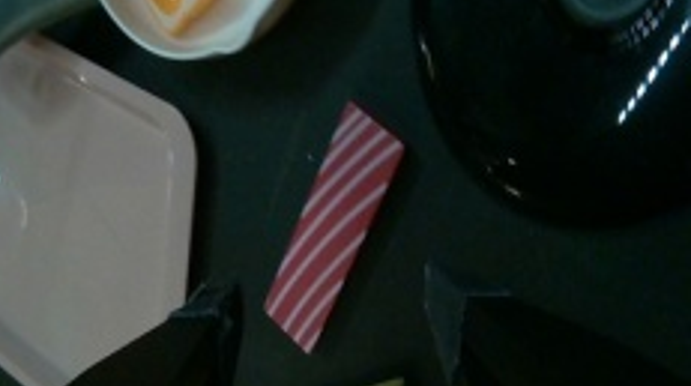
> Would panning the wrist camera slightly left bring the slab near column 46, row 213 nearer the image centre? Return JSON.
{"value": "yes"}
> Trading the positions of the slab near column 46, row 213 and the red striped strip near column 336, row 219, which of them, the red striped strip near column 336, row 219 or the slab near column 46, row 213, moves to the right? Return JSON.
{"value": "the slab"}
